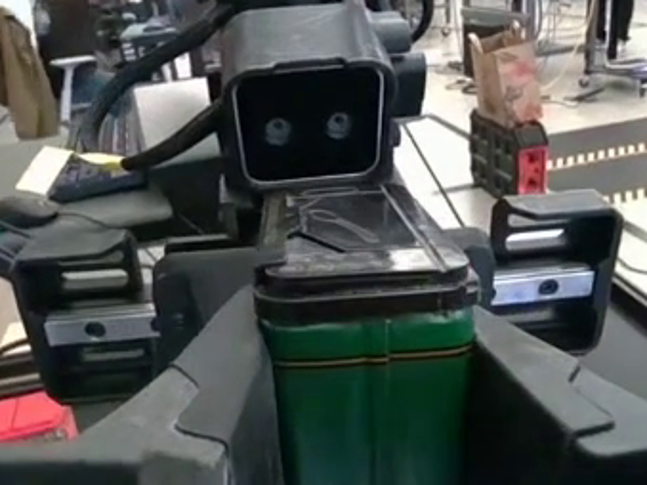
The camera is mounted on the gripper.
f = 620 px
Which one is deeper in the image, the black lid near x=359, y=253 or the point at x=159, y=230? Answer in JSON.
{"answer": "point at x=159, y=230"}
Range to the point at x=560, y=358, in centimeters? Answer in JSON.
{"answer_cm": 8.1}
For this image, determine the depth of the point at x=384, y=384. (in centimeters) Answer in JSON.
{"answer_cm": 8.8}
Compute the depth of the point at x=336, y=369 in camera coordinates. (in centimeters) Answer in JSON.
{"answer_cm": 8.6}
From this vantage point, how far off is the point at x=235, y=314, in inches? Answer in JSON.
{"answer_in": 3.7}
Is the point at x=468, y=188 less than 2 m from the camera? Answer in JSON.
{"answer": false}
